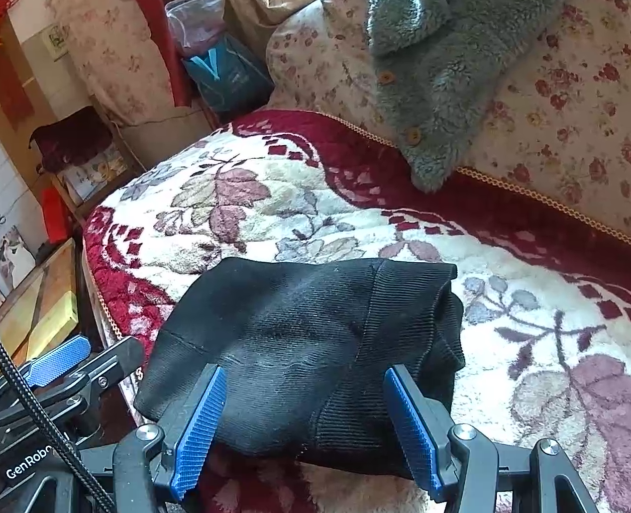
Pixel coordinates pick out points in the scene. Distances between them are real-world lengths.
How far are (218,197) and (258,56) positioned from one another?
737mm

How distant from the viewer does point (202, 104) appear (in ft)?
3.057

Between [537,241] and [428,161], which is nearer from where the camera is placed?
[537,241]

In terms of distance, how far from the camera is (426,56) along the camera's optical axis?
0.376 m

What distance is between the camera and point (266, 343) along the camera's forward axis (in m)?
0.213

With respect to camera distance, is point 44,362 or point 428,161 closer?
point 44,362

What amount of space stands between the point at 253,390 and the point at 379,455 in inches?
3.53

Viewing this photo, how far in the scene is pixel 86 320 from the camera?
509mm

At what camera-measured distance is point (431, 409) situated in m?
0.083

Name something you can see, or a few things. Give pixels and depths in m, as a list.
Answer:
- plush red-and-cream floral blanket (549,337): 0.194 m

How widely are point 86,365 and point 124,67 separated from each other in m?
1.463

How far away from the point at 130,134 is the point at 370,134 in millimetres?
1246

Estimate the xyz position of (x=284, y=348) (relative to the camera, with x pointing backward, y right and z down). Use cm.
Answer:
(-20.4, -2.1, 6.3)

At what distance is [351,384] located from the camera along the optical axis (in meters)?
0.153

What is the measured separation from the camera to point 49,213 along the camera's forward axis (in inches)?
41.11

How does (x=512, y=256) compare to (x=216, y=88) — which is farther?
(x=216, y=88)

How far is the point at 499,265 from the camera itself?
27.8 centimetres

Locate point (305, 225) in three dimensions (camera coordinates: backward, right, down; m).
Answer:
(-0.451, -0.014, -0.045)
